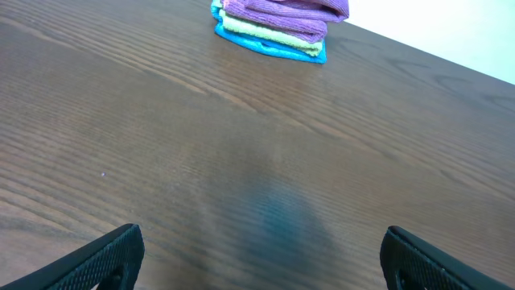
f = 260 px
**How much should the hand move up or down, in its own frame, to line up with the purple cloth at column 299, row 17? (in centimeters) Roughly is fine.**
Go 7 cm up.

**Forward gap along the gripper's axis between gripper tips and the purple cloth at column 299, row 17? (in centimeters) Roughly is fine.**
32 cm more.

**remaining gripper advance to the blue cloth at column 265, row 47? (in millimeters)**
Approximately 332 mm.

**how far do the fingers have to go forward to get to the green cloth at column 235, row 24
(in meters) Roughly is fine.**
Around 0.32 m to go.

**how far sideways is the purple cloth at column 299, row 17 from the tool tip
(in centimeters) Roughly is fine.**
I'd say 5 cm to the right.

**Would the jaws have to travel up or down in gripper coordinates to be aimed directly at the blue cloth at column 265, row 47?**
To aim directly at the blue cloth at column 265, row 47, the end effector must shift, in its own frame, up.

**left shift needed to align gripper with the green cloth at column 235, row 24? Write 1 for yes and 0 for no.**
1

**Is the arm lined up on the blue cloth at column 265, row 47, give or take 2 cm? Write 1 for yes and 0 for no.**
0

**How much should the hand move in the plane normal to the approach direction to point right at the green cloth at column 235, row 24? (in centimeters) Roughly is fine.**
It's 3 cm to the left and 6 cm up.

